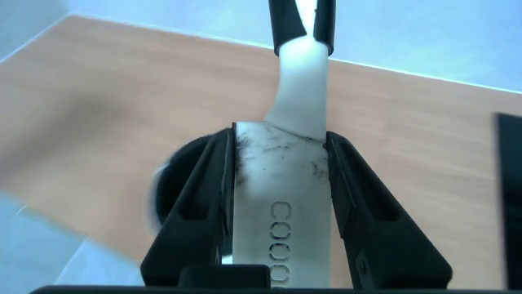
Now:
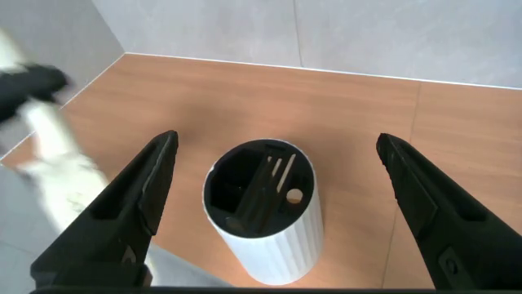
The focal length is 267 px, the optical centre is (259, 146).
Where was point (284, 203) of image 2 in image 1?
hidden
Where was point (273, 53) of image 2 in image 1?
[244, 29]
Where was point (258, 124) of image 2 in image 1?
[224, 108]
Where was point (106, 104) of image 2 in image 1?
[43, 72]
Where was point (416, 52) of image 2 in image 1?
[395, 41]
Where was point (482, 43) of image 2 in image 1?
[462, 38]
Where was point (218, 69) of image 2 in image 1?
[182, 41]
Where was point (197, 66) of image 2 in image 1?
[157, 36]
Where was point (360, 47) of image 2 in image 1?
[338, 31]
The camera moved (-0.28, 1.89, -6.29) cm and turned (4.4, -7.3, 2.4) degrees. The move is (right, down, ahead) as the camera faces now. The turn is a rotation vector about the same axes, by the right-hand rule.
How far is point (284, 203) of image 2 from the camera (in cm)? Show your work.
Same point in image 1: hidden, so can't triangulate
Depth ≈ 31.9 cm
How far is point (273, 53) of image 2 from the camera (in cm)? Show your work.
Same point in image 1: (244, 29)
Lens distortion: small
Corrected for the turn = (244, 29) rotated by (-4.4, 7.3, -2.4) degrees = (274, 53)
Shift in x = 274 - 273 = 1 px, too small to triangulate
Depth ≈ 82.4 cm
